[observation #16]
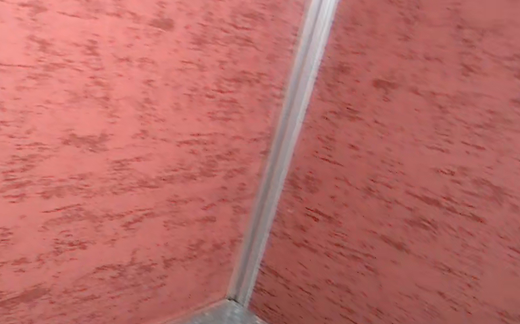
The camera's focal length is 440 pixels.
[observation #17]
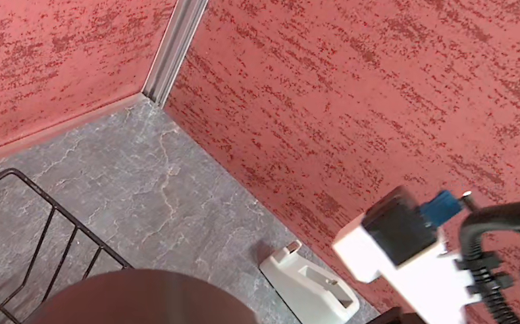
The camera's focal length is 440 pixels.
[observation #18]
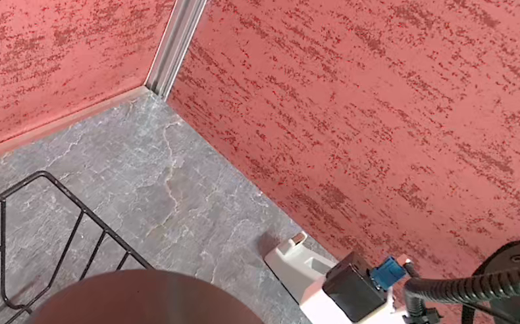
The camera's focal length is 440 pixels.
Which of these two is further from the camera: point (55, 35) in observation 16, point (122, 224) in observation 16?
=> Point (122, 224) in observation 16.
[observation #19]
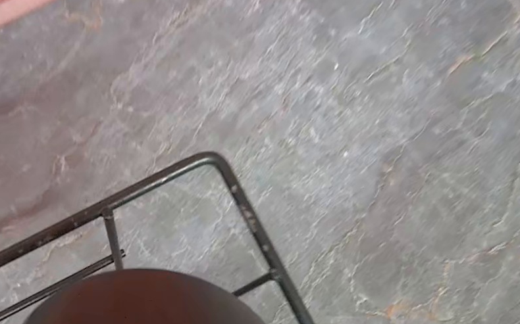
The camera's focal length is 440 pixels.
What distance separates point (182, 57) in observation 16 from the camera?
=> 62.9 cm.
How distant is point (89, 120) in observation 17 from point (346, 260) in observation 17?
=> 46.2 cm.
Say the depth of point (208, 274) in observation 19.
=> 27.8 cm.
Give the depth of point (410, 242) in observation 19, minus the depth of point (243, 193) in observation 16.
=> -55.8 cm.
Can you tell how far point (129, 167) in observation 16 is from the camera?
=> 59.7 cm.
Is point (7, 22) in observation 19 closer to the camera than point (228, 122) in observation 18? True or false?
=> True.
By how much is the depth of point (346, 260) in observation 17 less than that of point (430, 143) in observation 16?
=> 51.4 cm.
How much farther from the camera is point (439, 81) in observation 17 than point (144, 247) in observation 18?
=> 11.9 cm.
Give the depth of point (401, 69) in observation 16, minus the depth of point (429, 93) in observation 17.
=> 18.3 cm.
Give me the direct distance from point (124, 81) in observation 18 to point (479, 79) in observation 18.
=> 47.0 cm.
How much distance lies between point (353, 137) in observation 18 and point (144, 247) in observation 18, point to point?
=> 33.9 cm.
